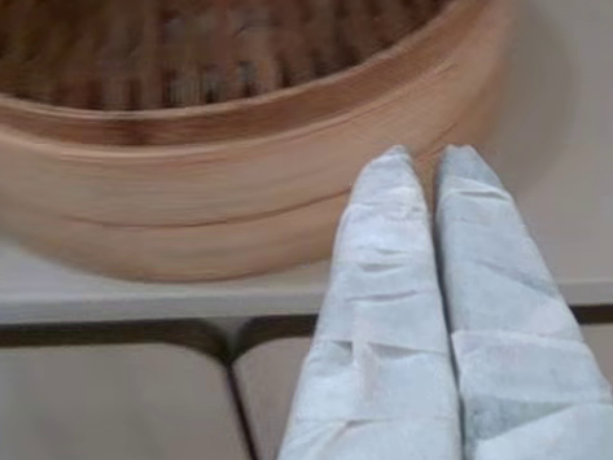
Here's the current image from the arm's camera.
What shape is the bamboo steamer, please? The bamboo steamer is round.
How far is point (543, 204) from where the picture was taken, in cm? 37.7 centimeters
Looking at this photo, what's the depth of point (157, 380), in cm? 38.3 centimeters
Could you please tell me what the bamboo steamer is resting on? On a pale, flat surface.
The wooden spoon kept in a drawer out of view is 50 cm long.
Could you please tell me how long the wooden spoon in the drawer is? The wooden spoon is 50 cm long.
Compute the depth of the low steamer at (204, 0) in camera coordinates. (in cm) 44.9 centimeters
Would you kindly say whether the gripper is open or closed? The gripper is closed, or very nearly so, with its two fingers close together.
